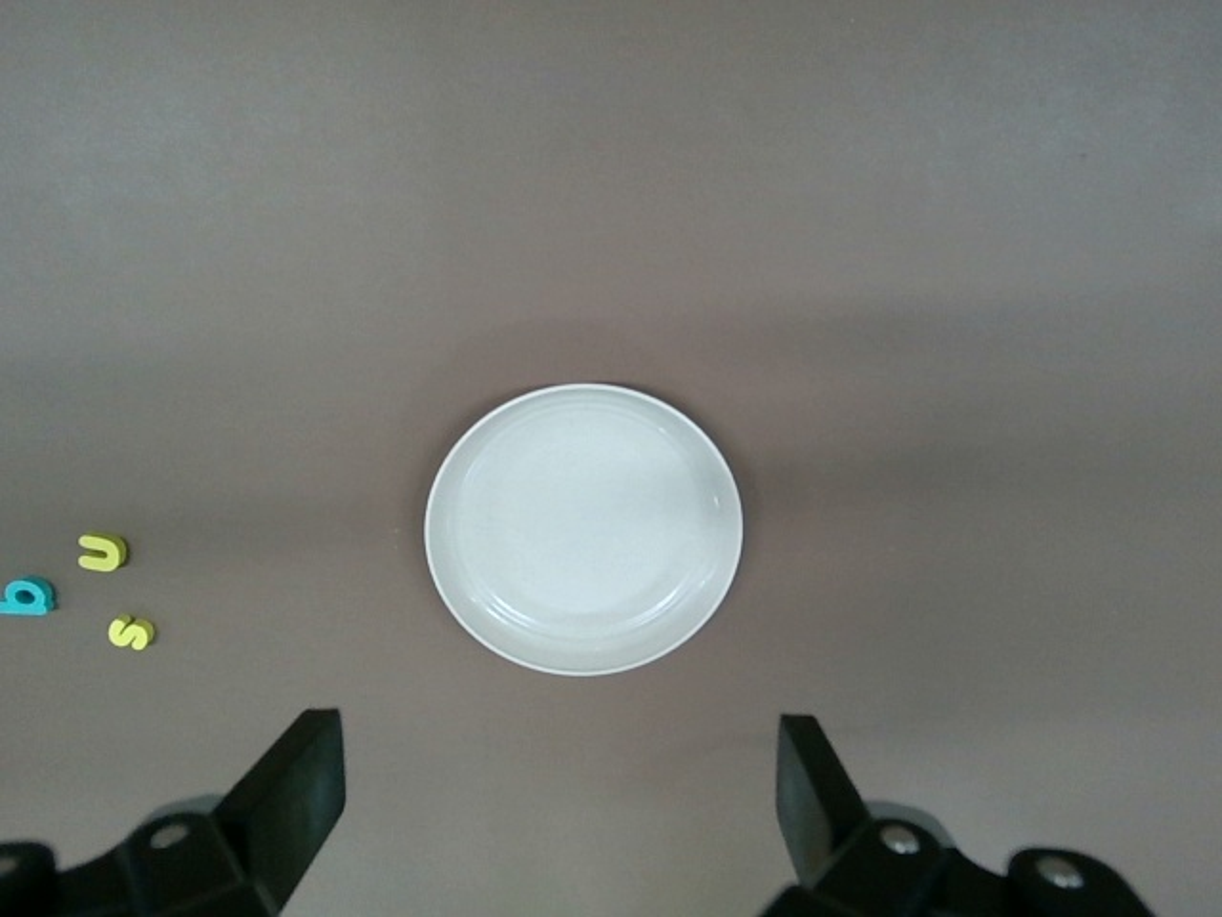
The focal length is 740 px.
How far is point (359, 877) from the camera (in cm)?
56.8
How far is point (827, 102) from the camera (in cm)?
41.3
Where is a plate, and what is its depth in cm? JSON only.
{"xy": [583, 516], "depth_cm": 47.7}
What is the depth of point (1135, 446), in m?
0.489
